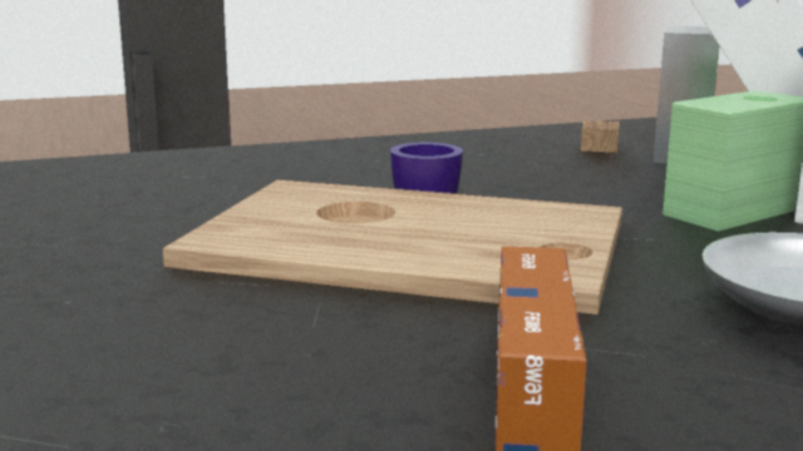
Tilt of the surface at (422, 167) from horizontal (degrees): 87
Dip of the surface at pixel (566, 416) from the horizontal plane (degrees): 90
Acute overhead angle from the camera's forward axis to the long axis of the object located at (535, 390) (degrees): 6
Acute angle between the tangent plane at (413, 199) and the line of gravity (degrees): 90
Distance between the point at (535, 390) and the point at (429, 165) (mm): 277
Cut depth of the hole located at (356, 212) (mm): 8
